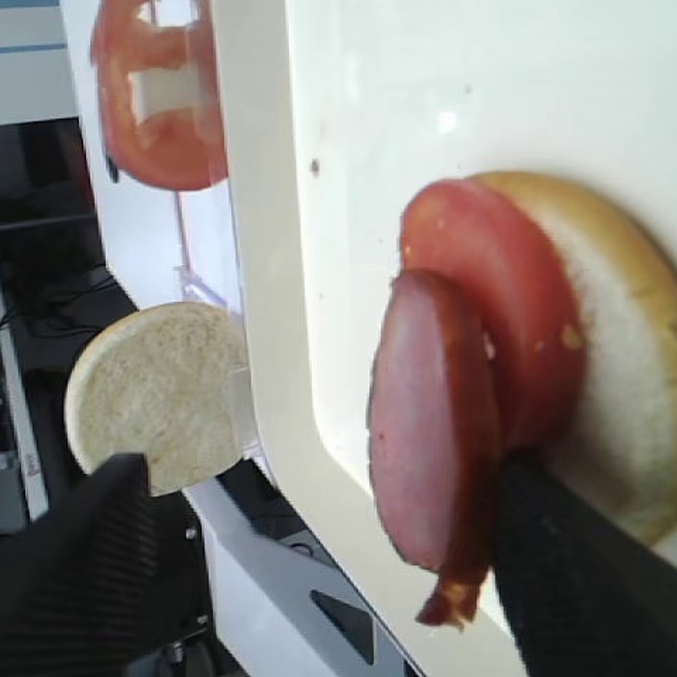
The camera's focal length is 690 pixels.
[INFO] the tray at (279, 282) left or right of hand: left
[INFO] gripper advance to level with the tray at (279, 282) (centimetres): 15.9
